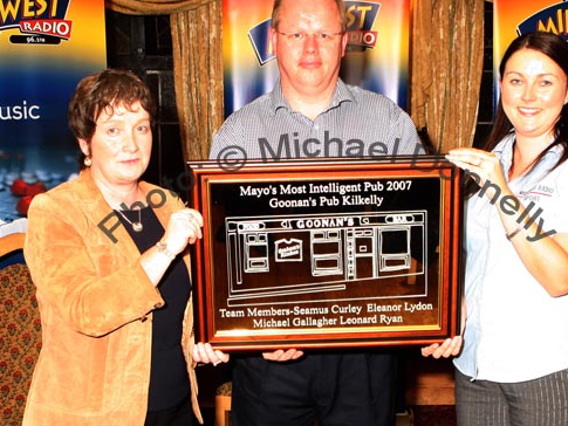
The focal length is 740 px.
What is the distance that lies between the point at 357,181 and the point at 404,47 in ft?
7.24

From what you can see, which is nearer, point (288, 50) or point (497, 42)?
point (288, 50)

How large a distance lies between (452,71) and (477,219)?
257 centimetres

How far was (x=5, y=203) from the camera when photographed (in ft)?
12.1

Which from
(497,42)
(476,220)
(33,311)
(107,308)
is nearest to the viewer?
(107,308)

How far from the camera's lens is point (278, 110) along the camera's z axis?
8.26ft

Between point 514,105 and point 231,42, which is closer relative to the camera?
point 514,105

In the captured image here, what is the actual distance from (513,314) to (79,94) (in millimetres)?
1410

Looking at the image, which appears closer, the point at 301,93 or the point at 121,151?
the point at 121,151

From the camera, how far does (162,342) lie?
86.2 inches

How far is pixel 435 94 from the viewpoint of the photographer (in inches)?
183

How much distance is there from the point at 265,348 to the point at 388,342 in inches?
14.7

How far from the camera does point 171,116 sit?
4.79 m

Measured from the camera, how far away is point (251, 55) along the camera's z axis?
415 cm

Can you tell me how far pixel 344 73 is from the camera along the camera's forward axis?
4.18 m

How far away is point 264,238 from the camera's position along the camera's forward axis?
2197mm

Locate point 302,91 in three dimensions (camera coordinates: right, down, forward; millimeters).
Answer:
(63, -407, 2478)

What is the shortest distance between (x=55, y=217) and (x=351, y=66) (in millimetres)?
2511

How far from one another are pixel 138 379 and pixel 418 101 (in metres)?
3.02

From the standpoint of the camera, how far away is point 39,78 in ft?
12.1

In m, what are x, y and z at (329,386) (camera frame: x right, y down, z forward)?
(0.15, 0.56, 2.36)

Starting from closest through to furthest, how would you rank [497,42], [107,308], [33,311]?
[107,308], [33,311], [497,42]

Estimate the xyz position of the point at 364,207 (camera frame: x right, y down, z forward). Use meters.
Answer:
(0.24, -0.02, 2.21)
